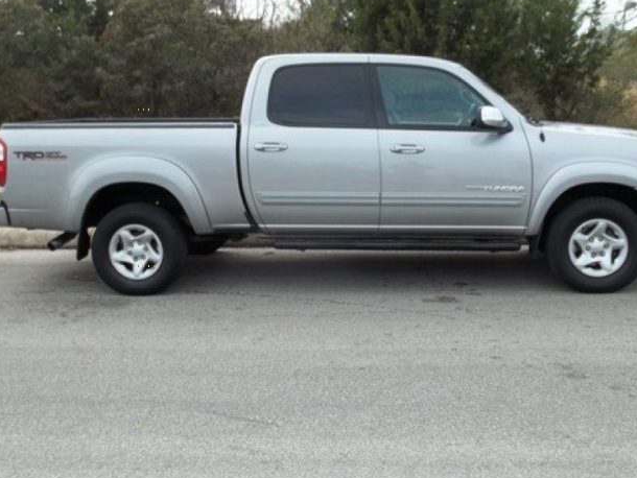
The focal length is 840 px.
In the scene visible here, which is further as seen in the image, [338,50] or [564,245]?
[338,50]

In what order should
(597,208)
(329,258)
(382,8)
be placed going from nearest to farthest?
(597,208), (329,258), (382,8)

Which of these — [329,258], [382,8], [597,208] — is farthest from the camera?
[382,8]

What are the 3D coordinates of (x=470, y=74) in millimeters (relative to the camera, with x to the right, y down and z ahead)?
(1255, -1359, 6900)

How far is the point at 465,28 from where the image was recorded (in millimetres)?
13501

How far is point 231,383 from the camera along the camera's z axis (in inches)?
198

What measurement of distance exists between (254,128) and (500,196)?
6.73 ft

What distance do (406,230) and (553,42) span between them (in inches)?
345

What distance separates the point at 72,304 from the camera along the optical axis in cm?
693

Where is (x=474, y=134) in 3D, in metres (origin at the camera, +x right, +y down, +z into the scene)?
(1.25, -0.84, 6.69)

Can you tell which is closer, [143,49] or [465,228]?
[465,228]

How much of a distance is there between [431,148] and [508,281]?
4.82 ft

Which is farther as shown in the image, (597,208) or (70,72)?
(70,72)

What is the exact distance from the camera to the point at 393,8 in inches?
523

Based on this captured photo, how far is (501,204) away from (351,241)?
49.0 inches

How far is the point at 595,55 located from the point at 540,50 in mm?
963

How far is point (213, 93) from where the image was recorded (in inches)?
585

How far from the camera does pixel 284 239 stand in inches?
276

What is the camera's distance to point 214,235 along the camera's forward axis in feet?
23.6

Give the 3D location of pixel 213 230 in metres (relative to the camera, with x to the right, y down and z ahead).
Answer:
(-0.86, -0.07, 6.98)

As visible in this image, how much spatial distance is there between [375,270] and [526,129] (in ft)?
6.57

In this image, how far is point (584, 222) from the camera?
6.71 metres

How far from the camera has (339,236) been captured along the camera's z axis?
6942 mm
